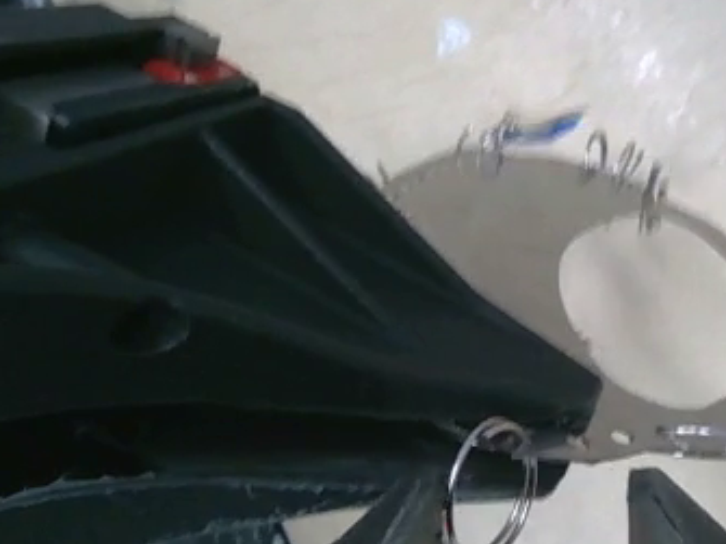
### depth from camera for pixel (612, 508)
390mm

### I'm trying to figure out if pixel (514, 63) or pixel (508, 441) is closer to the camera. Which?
pixel (508, 441)

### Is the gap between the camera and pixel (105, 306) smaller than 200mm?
yes

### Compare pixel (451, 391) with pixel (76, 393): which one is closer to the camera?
pixel (76, 393)

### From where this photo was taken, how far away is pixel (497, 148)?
421mm

